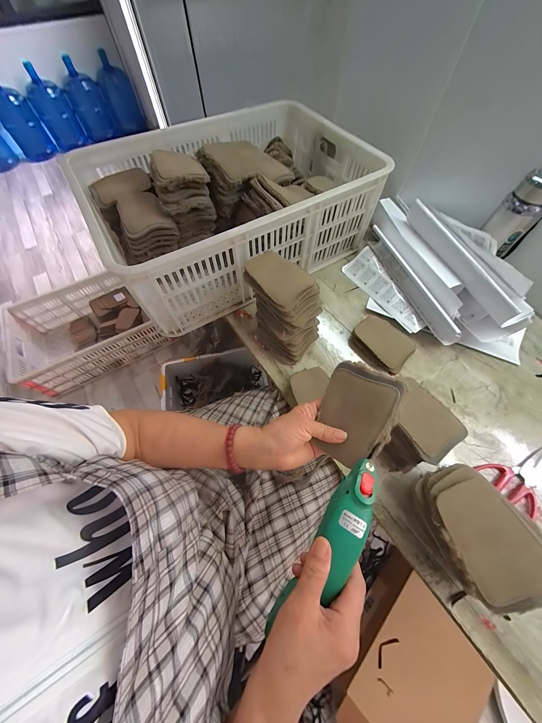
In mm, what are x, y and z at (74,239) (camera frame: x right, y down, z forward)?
(-1508, -937, 1816)

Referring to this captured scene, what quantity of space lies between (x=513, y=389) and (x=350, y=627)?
0.537 metres

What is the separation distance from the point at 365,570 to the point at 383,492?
1.946 ft

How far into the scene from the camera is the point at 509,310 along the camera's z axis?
1.430 ft

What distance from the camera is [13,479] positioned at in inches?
5.98

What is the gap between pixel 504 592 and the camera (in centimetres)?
26.4

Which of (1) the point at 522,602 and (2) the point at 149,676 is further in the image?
(1) the point at 522,602

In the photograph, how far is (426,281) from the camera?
552 millimetres

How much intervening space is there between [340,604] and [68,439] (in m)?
0.291

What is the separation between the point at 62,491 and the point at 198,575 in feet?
0.517

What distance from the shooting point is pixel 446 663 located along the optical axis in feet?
1.922

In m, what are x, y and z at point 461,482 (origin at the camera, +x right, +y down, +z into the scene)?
(0.254, 0.161, 0.315)

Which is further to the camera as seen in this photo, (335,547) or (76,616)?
(335,547)

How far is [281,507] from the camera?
1.341 feet

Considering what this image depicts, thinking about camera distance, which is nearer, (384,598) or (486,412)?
(486,412)

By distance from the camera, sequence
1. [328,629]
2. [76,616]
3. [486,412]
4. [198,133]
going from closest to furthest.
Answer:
1. [76,616]
2. [328,629]
3. [486,412]
4. [198,133]

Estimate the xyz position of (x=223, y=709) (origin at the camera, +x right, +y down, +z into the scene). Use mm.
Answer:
(-44, 323, 220)

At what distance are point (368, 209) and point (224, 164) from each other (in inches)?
15.25

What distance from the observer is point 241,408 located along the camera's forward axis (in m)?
0.491

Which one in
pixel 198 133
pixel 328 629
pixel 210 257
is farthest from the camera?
pixel 198 133

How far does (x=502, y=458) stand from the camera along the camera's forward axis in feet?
1.381

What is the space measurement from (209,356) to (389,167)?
30.42 inches

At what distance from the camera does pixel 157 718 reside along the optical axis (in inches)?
6.21
